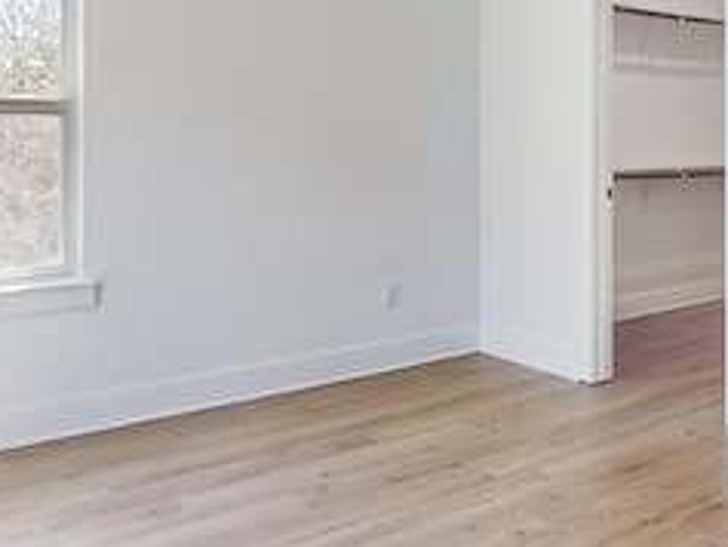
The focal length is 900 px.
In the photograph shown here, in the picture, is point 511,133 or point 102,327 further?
point 511,133

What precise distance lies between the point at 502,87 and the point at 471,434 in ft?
6.46

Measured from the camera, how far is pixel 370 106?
15.0 feet

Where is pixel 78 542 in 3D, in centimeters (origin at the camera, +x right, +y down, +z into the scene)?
(-88, 80, 294)

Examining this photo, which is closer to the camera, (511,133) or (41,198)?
(41,198)

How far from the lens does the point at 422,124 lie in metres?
4.77

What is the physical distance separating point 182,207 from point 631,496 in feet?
7.18

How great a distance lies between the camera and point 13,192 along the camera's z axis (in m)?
3.66

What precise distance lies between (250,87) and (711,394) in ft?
8.56

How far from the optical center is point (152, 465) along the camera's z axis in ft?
11.6

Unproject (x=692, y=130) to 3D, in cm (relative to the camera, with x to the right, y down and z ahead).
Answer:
(235, -104, 627)

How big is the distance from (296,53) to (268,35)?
178 mm

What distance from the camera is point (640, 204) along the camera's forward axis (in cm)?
604

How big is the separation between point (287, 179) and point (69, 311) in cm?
118

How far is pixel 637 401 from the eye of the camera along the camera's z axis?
4.27 m

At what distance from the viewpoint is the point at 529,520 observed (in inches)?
120

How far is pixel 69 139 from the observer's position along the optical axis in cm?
374

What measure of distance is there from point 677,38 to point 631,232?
1.41m

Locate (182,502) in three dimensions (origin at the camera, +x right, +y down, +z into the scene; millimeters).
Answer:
(-614, 751, 3218)

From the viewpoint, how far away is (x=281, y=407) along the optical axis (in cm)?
424

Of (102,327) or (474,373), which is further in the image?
(474,373)
